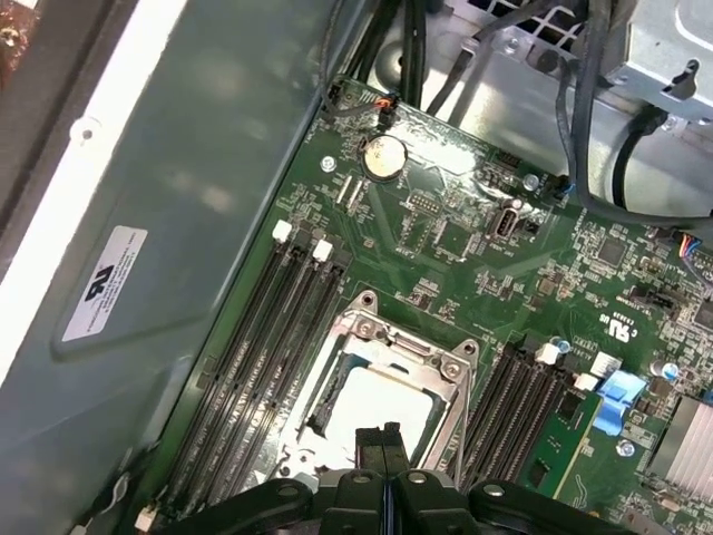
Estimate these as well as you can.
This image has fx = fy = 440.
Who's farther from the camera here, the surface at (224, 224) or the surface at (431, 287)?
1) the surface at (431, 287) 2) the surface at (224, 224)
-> 1)
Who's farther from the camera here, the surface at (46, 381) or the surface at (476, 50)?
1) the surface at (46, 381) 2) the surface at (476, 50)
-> 2)
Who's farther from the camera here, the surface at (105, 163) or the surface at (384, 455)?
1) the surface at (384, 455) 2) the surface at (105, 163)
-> 1)
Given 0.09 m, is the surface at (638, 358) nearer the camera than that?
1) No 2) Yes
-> 1)
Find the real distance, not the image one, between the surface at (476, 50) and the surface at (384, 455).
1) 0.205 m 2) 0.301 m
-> 1)
